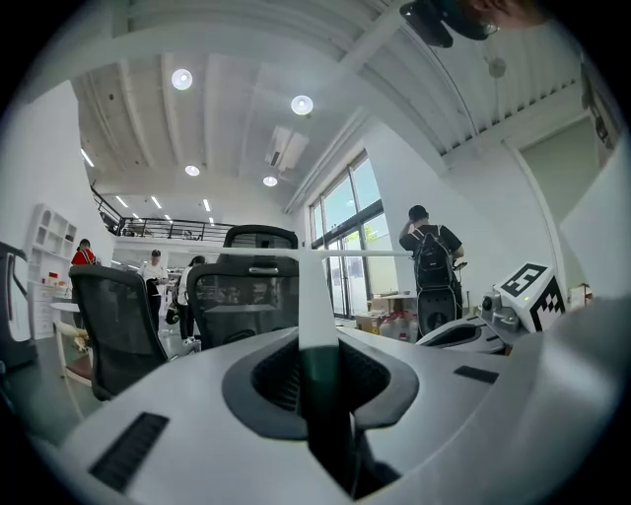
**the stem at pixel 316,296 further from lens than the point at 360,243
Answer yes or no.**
no

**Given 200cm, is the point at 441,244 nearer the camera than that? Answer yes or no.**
yes

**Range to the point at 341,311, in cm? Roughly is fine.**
415cm

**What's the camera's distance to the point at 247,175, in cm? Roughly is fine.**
519cm

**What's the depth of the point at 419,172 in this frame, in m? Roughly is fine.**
2.01m

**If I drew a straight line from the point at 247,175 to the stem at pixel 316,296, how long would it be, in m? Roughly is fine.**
6.52m

